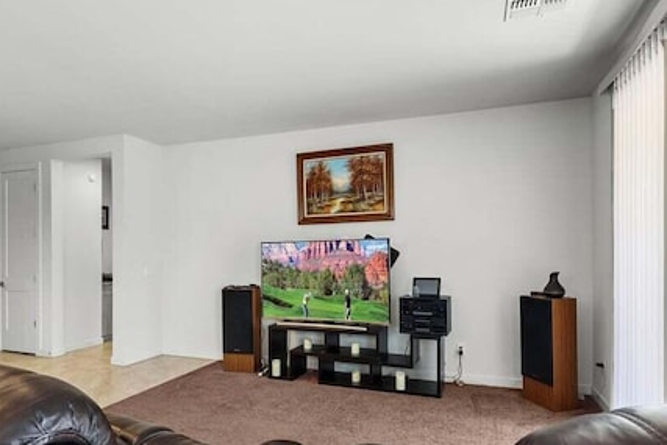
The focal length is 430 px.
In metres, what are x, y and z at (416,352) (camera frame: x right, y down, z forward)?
(0.77, 1.22, 3.94)

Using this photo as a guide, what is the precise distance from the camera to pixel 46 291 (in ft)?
16.6

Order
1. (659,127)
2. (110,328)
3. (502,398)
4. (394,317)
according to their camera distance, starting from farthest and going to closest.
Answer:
(110,328) > (394,317) > (502,398) > (659,127)

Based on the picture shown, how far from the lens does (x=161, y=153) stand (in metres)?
5.21

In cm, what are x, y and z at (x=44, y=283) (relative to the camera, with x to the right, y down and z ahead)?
(-343, 73, 506)

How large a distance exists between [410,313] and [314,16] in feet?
8.03

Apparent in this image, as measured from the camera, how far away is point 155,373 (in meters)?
4.26

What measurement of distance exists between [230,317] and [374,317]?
1.56m

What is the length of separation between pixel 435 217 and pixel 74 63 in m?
3.12

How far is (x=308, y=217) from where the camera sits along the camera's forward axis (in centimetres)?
454

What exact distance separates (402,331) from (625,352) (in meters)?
1.66

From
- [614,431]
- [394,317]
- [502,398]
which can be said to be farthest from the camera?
[394,317]

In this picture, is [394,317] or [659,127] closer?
[659,127]

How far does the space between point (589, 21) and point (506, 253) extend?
6.48ft

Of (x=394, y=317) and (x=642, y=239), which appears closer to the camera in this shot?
(x=642, y=239)

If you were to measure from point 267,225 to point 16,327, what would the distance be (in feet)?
11.2

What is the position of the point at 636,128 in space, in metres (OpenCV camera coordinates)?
(1.81, -0.55, 2.62)

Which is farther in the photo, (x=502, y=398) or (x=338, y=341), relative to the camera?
(x=338, y=341)

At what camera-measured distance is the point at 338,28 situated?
2.58 meters

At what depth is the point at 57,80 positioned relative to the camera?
3.26 m

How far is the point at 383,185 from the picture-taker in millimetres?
4291

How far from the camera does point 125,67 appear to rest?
3063 mm

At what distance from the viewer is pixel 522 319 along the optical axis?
3.55m
